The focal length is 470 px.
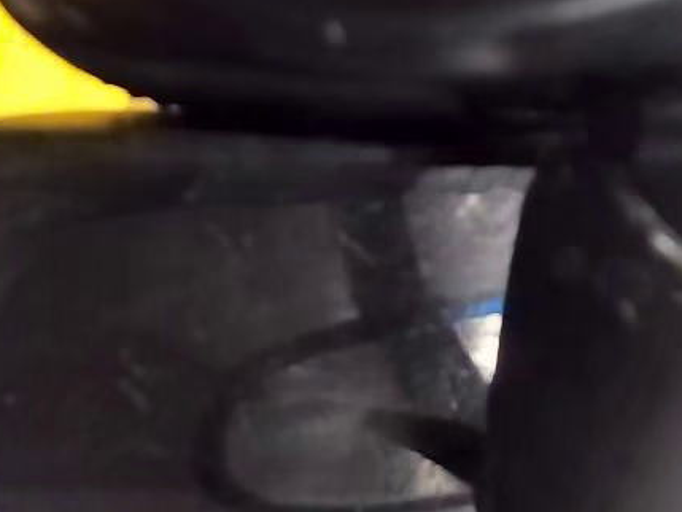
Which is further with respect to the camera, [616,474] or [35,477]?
[35,477]

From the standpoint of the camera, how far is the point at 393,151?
6.4cm

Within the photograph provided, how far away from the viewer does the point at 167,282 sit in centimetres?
6.7

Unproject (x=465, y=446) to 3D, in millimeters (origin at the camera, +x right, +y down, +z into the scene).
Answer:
(19, 29, 72)

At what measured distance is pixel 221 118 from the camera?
0.209 feet

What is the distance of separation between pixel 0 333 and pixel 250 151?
1.54 inches

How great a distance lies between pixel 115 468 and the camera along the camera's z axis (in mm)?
70

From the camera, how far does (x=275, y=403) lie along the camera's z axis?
71mm

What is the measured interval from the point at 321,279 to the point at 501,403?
0.097 ft

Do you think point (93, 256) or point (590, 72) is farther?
point (93, 256)

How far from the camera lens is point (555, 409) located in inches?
2.01

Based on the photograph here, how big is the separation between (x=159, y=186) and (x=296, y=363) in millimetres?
30

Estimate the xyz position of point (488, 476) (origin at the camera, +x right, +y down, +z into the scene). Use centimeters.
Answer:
(2.1, 3.1, 6.5)

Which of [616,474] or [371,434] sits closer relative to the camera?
[616,474]

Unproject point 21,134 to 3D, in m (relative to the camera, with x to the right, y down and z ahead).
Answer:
(-0.040, -0.015, 0.066)

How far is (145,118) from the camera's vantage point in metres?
0.066

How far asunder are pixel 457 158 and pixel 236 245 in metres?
0.032

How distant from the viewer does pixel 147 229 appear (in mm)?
67

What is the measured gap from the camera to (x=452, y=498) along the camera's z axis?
7.5 centimetres

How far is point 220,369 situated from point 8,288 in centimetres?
2.8
